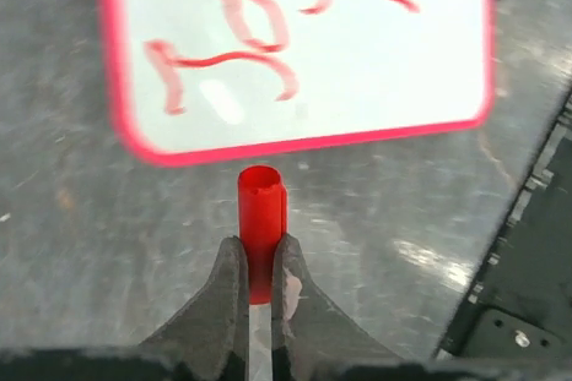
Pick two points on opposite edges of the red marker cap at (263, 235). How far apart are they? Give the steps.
True size ~ 1.1 cm
Opposite edges: (239, 235), (282, 235)
Apparent size = 282 - 239 = 43 px
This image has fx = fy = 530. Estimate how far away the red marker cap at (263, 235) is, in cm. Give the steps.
Depth = focal length * true size / apparent size = 530 * 1.1 / 43 = 13.6 cm
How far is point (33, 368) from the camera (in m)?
0.03
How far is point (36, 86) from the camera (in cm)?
42.8
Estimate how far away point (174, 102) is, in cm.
23.5
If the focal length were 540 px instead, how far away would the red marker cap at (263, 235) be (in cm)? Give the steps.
Depth = focal length * true size / apparent size = 540 * 1.1 / 43 = 13.8 cm
